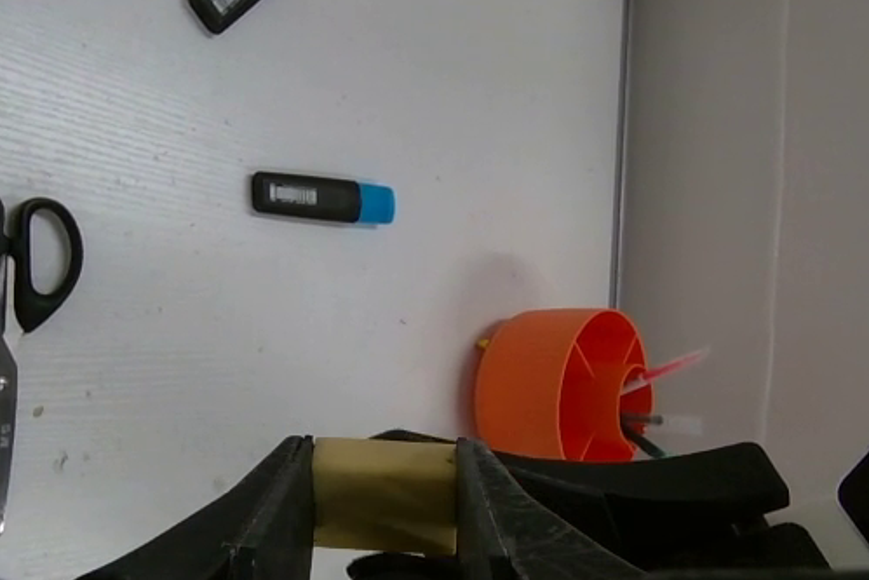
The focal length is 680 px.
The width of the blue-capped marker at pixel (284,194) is 25 millimetres.
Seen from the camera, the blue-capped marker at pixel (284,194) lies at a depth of 401 millimetres.
